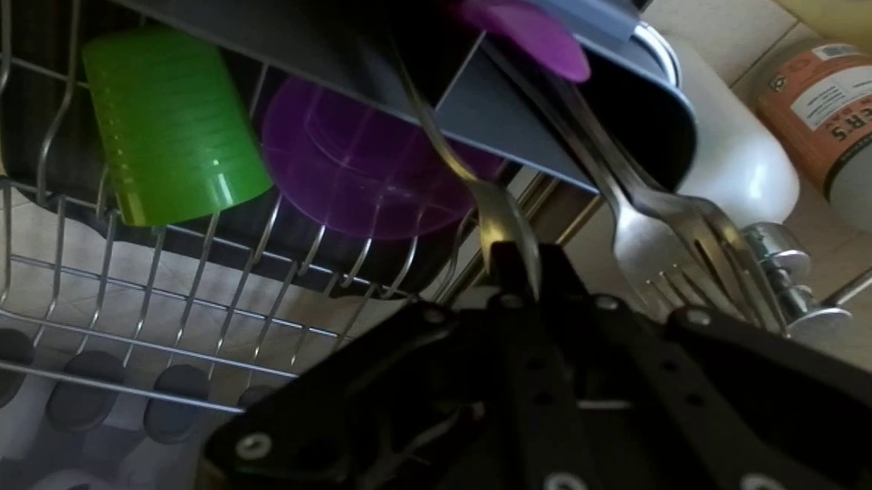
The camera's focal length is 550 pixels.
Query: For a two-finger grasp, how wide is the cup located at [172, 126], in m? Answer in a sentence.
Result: The width across the cup located at [172, 126] works out to 0.066 m.
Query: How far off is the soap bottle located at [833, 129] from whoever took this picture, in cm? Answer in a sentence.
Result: Seen from the camera, the soap bottle located at [833, 129] lies at a depth of 30.0 cm.
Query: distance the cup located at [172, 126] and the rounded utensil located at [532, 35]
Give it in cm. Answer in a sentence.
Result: Taking depth into account, the cup located at [172, 126] and the rounded utensil located at [532, 35] are 17.7 cm apart.
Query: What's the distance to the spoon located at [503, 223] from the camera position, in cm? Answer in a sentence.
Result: From where the picture was taken, the spoon located at [503, 223] is about 16.8 cm away.
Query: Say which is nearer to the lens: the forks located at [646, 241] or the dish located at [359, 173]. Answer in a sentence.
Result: When the forks located at [646, 241] and the dish located at [359, 173] are compared by distance to the camera, the closer is the forks.
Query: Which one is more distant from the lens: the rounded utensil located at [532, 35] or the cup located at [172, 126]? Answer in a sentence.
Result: Measured from the camera, the farther of the rounded utensil located at [532, 35] and the cup located at [172, 126] is the cup.
